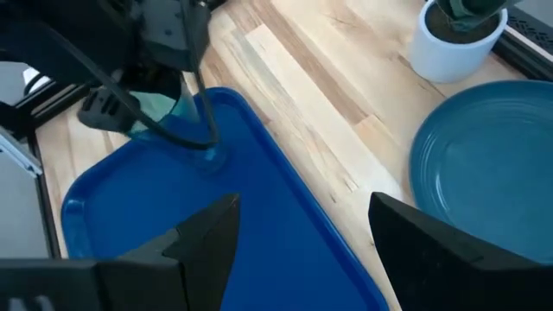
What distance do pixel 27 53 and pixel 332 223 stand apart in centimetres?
32.2

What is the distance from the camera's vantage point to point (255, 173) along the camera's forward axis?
1.382 feet

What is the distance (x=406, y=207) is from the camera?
0.090 m

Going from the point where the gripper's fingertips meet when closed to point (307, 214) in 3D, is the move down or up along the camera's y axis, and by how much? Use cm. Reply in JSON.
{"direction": "down", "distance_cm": 5.9}

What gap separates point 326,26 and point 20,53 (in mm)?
431

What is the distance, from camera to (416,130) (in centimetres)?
38.7

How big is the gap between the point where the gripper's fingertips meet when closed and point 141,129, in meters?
0.221

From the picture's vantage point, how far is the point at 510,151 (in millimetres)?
347

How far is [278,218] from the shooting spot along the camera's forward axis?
0.389m

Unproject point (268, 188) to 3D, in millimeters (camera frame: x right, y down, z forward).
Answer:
(-16, 45, 408)

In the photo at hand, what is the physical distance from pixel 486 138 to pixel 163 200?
1.526 ft

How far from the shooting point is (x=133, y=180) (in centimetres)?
46.9

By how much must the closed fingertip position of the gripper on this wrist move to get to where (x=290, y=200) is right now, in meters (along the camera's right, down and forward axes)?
(0.005, 0.042, 0.284)

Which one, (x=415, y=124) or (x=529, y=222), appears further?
(x=415, y=124)

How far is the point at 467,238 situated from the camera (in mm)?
69

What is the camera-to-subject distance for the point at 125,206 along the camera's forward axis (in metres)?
0.455

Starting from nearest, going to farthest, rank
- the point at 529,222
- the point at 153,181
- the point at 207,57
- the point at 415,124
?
1. the point at 529,222
2. the point at 415,124
3. the point at 153,181
4. the point at 207,57

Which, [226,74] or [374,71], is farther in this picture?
[226,74]

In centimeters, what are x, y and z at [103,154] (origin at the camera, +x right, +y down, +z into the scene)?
(-31.9, -0.6, 50.4)

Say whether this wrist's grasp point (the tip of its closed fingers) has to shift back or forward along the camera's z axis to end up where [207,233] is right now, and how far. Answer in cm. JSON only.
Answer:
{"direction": "back", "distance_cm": 3.8}

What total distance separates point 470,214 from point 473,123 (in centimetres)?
11.8

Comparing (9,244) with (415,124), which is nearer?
(415,124)

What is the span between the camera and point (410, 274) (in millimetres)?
79

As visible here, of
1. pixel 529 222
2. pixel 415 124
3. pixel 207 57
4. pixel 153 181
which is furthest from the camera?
pixel 207 57

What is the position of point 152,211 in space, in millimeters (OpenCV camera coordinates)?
(-200, 84, 440)

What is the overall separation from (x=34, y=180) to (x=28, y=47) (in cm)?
48.7

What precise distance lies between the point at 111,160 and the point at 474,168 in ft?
1.787
